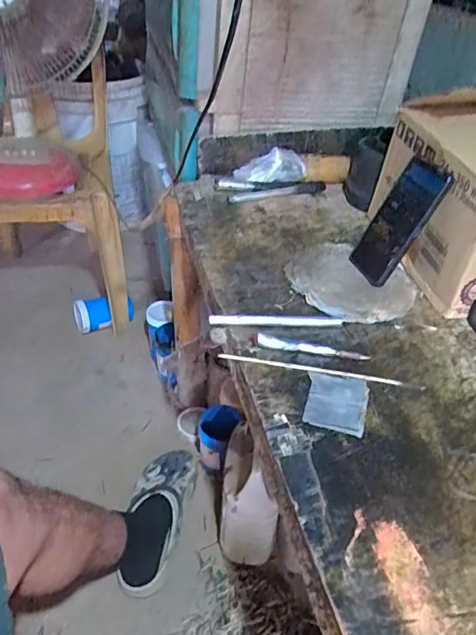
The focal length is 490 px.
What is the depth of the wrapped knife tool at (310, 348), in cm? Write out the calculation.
Opposite edges: (251, 337), (368, 360)
True size across the view ~ 13.7 cm
Size in the image = sqrt((368 - 251)**2 + (360 - 337)**2) = 119 px
Distance from the camera = focal length * true size / size in the image = 490 * 13.7 / 119 = 56.4 cm
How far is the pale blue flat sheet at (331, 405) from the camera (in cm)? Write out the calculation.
Opposite edges: (306, 401), (366, 411)
True size across the view ~ 6.4 cm
Size in the image = sqrt((366 - 306)**2 + (411 - 401)**2) = 61 px
Distance from the camera = focal length * true size / size in the image = 490 * 6.4 / 61 = 51.4 cm
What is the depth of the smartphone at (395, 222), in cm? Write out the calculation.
Opposite edges: (437, 166), (364, 276)
True size across the view ~ 17.3 cm
Size in the image = sqrt((437 - 364)**2 + (276 - 166)**2) = 132 px
Distance from the camera = focal length * true size / size in the image = 490 * 17.3 / 132 = 64.2 cm
